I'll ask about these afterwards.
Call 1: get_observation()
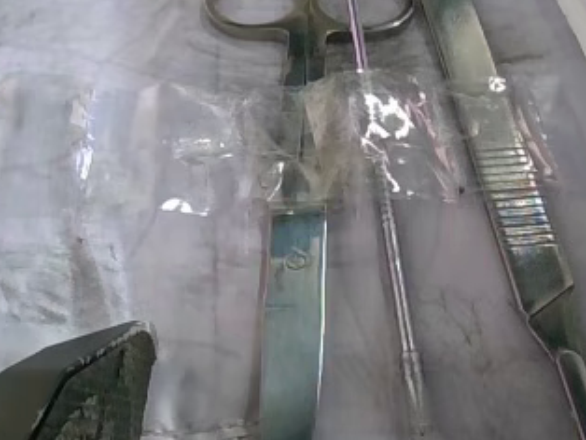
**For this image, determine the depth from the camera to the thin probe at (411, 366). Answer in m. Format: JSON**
{"estimate_m": 0.101}

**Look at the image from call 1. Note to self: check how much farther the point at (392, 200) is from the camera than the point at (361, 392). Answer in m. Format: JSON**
{"estimate_m": 0.021}

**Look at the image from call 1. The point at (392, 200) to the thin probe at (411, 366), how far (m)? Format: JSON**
{"estimate_m": 0.030}

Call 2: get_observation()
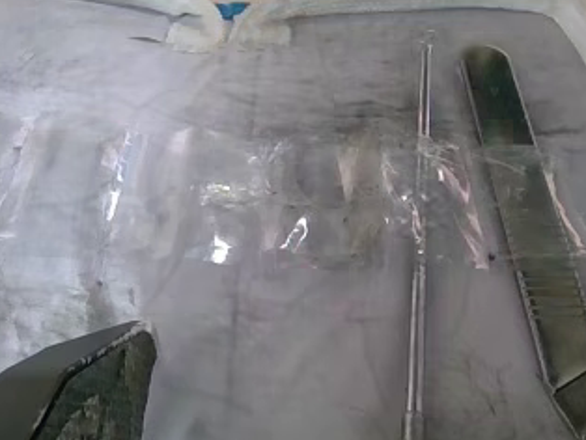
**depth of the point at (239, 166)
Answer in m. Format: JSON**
{"estimate_m": 0.131}

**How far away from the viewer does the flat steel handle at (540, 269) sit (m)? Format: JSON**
{"estimate_m": 0.111}

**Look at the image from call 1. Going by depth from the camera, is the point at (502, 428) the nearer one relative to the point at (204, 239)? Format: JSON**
{"estimate": true}

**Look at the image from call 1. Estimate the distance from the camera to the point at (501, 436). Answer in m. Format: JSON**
{"estimate_m": 0.093}

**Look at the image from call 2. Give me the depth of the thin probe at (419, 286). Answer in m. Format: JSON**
{"estimate_m": 0.110}

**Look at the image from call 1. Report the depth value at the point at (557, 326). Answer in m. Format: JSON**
{"estimate_m": 0.102}

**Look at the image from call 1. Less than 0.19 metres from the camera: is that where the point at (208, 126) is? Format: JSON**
{"estimate": true}

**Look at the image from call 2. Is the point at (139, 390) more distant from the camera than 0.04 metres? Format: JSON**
{"estimate": true}

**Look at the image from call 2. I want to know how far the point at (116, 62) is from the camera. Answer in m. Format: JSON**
{"estimate_m": 0.159}

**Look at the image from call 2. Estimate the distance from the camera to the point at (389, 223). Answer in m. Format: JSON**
{"estimate_m": 0.119}

